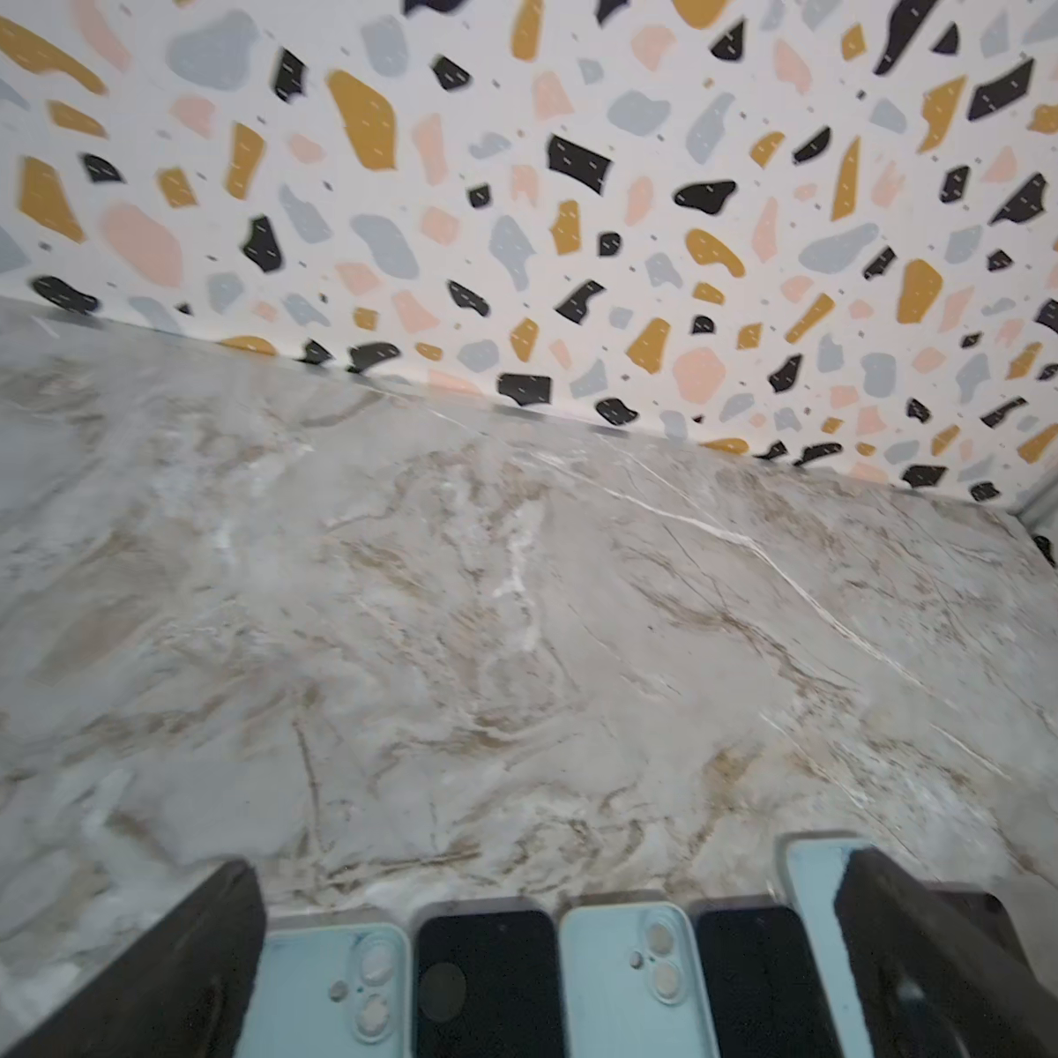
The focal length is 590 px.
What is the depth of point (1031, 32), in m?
0.424
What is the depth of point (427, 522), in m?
0.458
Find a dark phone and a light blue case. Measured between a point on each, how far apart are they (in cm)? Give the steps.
Dark phone: pixel (486, 960), depth ≈ 28.8 cm
Light blue case: pixel (622, 964), depth ≈ 30.8 cm
Gap in the image plane ≈ 7.0 cm
Depth gap = 30.8 - 28.8 = 2.0 cm
Distance = sqrt(gap in the image plane^2 + depth gap^2) = sqrt(7.0^2 + 2.0^2) = 7.3 cm
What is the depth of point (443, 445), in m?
0.516
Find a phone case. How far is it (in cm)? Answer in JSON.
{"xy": [809, 857], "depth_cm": 37.7}
